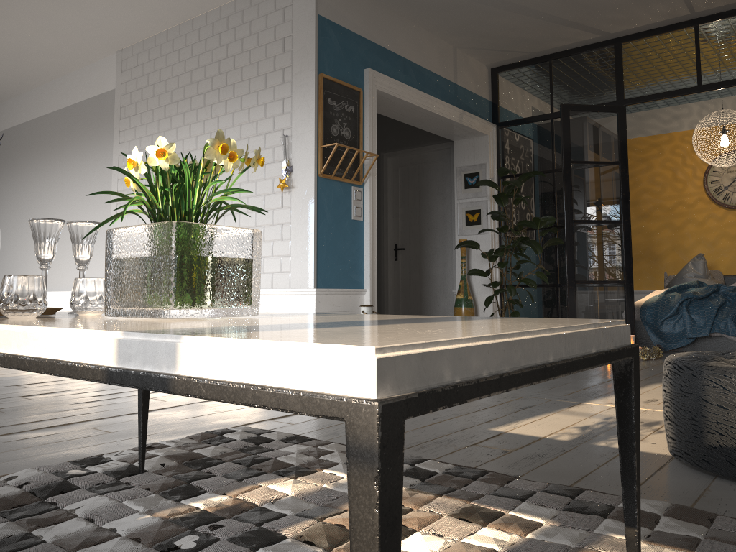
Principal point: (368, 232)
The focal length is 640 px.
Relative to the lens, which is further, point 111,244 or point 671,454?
point 671,454

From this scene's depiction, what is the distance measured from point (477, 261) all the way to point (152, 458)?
5016 mm

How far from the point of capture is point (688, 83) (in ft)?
18.6

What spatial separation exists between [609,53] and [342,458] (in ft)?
17.5

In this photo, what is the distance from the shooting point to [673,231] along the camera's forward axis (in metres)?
8.13

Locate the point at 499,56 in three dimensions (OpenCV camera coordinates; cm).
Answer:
(136, -182, 657)

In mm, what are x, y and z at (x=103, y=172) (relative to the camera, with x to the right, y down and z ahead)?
(-2680, -611, 6434)

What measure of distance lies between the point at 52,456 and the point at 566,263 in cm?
463

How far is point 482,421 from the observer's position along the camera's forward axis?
2775 millimetres

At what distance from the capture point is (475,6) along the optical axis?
213 inches

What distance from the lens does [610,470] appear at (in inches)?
78.6

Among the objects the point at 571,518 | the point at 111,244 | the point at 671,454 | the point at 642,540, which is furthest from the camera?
the point at 671,454

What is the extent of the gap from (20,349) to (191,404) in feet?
8.06

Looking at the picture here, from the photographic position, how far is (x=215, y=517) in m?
1.53

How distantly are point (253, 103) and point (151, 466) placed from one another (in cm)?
354

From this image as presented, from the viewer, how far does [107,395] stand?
353 centimetres

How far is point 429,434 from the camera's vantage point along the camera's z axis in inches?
99.0

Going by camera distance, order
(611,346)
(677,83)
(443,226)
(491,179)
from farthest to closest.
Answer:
(443,226) → (491,179) → (677,83) → (611,346)

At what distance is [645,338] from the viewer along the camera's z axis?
6209 mm

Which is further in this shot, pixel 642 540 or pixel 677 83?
pixel 677 83

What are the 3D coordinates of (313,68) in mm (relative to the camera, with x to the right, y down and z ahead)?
(-397, -1199, 4652)

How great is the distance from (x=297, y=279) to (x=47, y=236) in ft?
10.2
